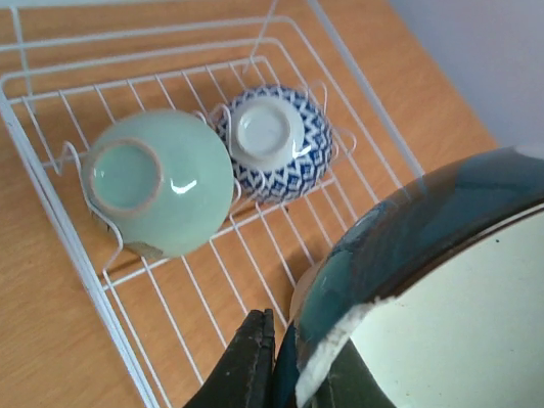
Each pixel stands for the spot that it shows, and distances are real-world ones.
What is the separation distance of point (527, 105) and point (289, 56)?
0.45 m

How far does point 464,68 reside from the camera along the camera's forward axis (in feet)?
2.34

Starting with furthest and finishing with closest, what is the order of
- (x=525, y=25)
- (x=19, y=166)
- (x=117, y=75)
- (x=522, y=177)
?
(x=525, y=25) > (x=117, y=75) > (x=19, y=166) > (x=522, y=177)

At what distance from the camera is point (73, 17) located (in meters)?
0.41

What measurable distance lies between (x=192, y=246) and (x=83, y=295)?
0.314 feet

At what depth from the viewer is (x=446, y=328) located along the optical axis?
0.11 meters

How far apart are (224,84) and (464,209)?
1.398ft

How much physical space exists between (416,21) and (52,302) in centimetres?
74.4

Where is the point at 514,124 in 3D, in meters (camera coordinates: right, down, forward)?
(0.442, -0.145, 0.701)

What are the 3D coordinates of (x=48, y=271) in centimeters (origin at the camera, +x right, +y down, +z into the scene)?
(-17.3, 5.2, 31.8)

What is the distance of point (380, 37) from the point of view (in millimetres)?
650

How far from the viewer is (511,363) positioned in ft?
0.39

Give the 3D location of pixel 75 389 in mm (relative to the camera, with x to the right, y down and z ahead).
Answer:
(-142, 134, 297)

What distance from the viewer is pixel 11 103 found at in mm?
350

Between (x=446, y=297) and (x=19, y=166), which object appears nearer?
(x=446, y=297)

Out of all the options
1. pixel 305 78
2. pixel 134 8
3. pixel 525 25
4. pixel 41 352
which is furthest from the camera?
pixel 525 25

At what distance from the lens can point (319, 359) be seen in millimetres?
68

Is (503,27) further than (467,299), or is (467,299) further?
(503,27)

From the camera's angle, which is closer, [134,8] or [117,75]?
[117,75]

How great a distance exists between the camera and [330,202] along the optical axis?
1.523 ft

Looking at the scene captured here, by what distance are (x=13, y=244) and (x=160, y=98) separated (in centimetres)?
19.3

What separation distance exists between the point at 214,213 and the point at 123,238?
0.220 ft

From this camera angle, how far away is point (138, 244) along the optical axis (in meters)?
0.30
